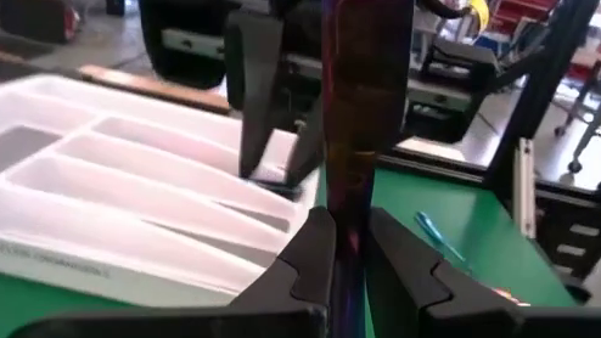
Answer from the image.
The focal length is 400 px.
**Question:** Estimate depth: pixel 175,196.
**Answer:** 0.399 m

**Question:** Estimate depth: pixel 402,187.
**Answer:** 0.606 m

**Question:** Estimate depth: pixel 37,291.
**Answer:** 0.314 m

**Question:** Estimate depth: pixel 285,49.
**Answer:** 0.208 m

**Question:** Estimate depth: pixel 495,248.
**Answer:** 0.501 m

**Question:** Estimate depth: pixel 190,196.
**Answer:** 0.404 m

